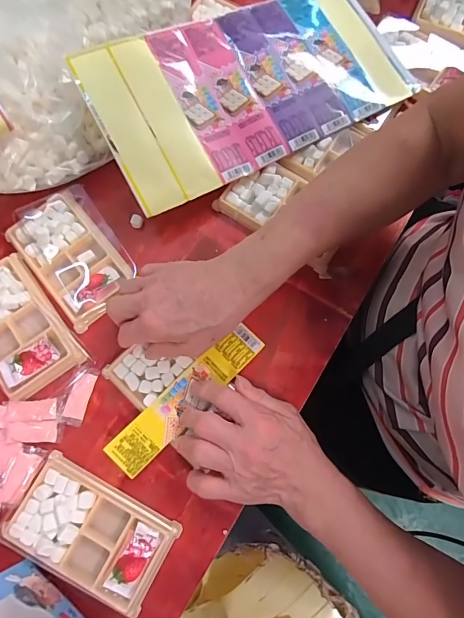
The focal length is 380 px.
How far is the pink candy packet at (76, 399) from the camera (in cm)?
36.5
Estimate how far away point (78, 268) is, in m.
0.383
